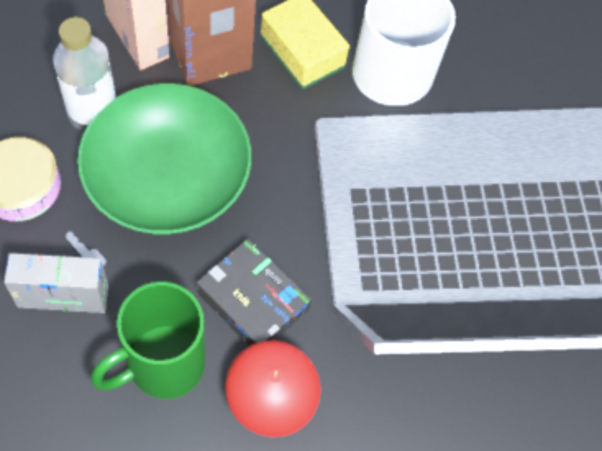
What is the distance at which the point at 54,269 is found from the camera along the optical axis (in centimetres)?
79.8

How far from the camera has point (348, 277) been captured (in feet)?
2.890

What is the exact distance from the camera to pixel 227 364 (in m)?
0.844

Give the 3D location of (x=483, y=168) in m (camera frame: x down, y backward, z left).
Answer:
(-0.059, -0.948, -0.182)

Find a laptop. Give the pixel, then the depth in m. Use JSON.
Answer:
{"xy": [504, 238], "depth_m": 0.913}

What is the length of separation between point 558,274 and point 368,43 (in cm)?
29.2

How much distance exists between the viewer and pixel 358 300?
871mm

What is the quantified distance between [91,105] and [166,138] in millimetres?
90

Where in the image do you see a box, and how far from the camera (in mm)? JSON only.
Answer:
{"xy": [253, 294], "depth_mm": 847}

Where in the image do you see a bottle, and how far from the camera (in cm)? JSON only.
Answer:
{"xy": [82, 72], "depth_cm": 85.1}

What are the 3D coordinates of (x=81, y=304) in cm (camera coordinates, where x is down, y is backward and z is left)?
(7.6, -83.3, 20.9)

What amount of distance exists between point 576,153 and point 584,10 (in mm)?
200

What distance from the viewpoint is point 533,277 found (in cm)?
89.7

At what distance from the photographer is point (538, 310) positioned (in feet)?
2.671

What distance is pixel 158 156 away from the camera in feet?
3.054

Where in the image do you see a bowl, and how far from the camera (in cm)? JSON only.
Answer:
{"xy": [164, 158], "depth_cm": 93.1}

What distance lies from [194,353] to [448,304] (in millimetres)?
252

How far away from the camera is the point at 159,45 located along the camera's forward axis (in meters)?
0.963
